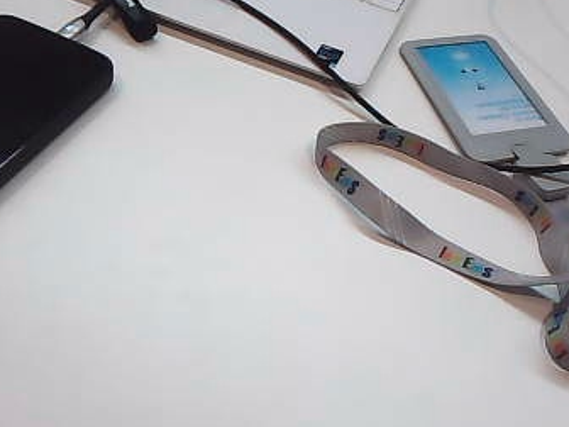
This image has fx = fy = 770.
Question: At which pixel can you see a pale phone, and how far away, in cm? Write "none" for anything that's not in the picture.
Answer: (486, 97), 45.2 centimeters

